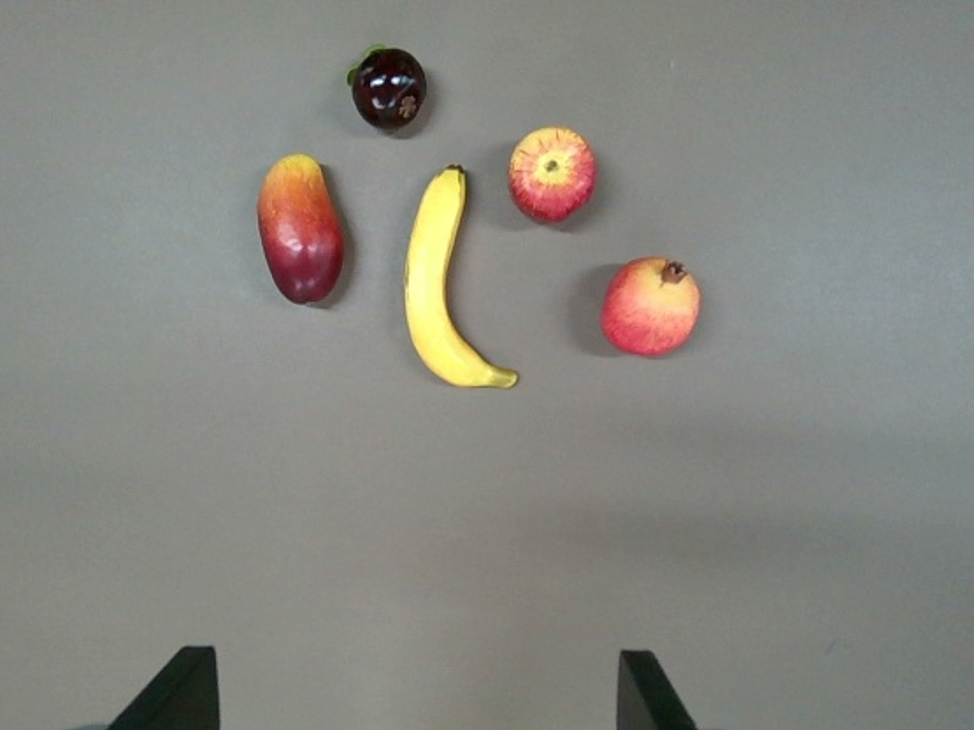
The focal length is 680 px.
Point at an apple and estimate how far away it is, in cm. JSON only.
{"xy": [553, 171], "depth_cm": 52.3}
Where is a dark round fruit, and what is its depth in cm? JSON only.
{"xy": [390, 83], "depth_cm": 53.8}
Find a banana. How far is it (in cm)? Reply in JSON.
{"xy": [444, 351], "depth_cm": 58.1}
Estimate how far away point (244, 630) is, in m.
0.669
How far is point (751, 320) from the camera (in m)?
0.592
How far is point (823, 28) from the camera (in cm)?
55.3
